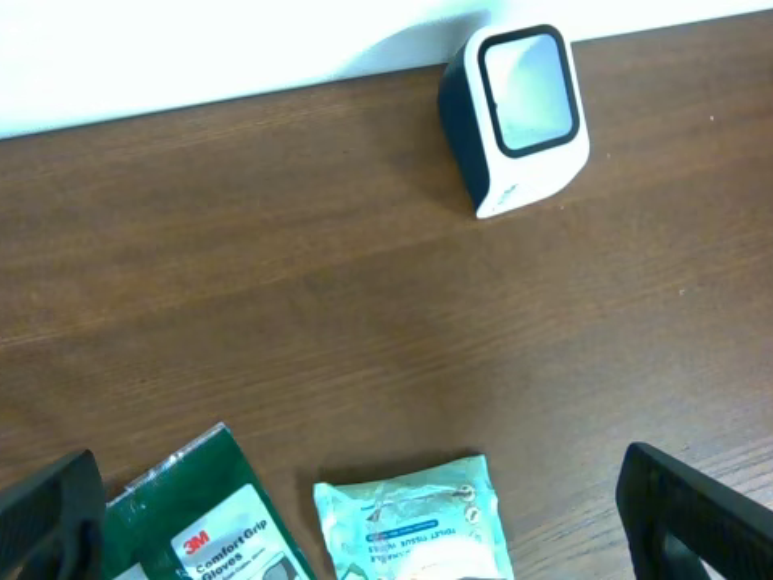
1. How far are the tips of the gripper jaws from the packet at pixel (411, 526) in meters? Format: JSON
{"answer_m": 0.274}
